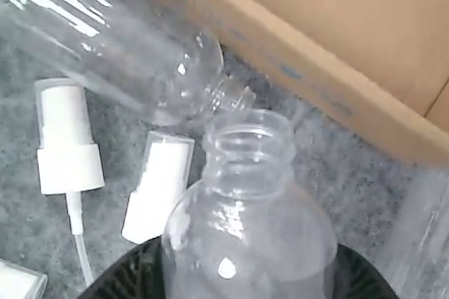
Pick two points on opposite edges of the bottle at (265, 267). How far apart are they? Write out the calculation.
Actual size ≈ 4.4 cm
Endpoints: (164, 267), (332, 267)
Apparent size = 332 - 164 = 168 px
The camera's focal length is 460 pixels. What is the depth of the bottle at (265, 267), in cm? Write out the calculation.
Distance from the camera = focal length * actual size / apparent size = 460 * 4.4 / 168 = 12.0 cm
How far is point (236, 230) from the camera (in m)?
0.114
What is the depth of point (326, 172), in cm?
19.5
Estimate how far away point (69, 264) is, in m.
0.188
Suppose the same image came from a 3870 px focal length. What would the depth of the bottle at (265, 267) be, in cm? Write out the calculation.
Distance from the camera = focal length * actual size / apparent size = 3870 * 4.4 / 168 = 101.4 cm
